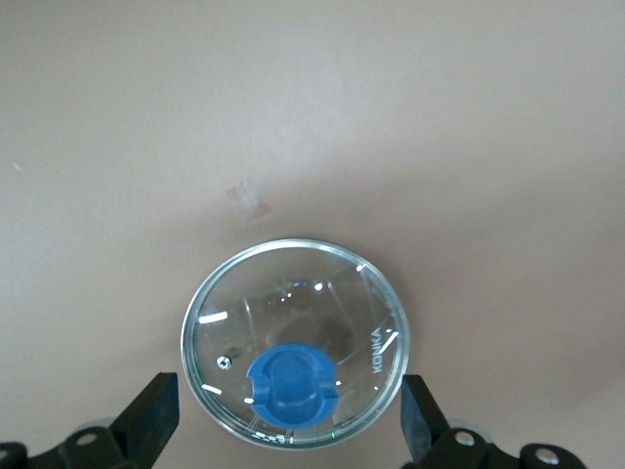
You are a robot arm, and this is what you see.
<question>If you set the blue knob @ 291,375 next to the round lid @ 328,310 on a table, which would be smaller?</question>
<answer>The blue knob.</answer>
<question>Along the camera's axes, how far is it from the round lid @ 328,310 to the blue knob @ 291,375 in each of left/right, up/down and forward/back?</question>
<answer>26 mm left, 34 mm down and 46 mm back.</answer>
